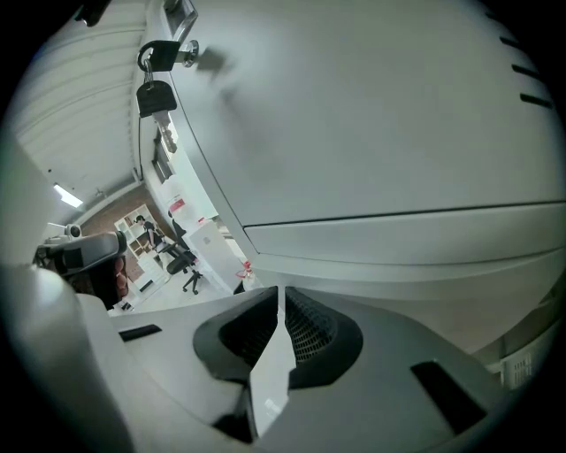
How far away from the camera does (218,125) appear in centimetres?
6.6

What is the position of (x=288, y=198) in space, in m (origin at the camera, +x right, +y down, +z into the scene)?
(0.003, -0.014, 0.072)

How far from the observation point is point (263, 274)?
12.9cm

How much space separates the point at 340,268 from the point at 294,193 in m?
0.054

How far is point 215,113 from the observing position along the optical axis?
0.203 feet

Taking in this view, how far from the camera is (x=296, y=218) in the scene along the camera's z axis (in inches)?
3.02

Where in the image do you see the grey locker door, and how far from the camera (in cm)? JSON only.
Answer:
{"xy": [379, 116], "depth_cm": 3.1}

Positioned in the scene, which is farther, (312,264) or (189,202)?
(189,202)

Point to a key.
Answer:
(156, 95)

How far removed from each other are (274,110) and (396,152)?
51 millimetres

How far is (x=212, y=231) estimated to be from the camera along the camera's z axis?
3.782 ft

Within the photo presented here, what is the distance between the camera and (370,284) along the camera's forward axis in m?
0.063

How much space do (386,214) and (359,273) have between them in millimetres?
39

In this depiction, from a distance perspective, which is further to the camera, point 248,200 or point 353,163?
point 248,200

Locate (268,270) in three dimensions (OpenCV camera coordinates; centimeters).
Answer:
(-1.2, 4.0, 11.0)

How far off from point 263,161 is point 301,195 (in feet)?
0.089

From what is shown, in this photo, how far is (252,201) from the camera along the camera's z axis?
0.289 feet

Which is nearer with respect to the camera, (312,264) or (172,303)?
(312,264)

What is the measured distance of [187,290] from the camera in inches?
70.38
